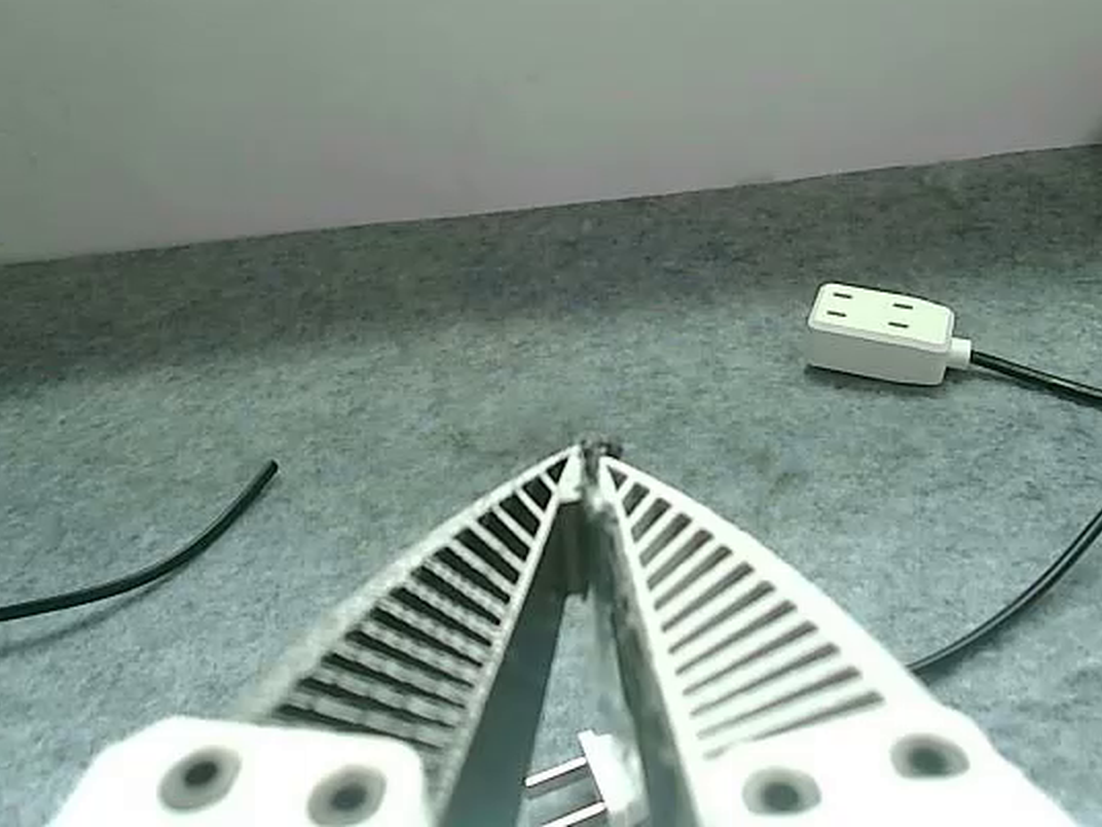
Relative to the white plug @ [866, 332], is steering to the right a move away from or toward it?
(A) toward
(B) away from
A
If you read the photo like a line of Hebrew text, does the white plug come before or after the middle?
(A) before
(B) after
A
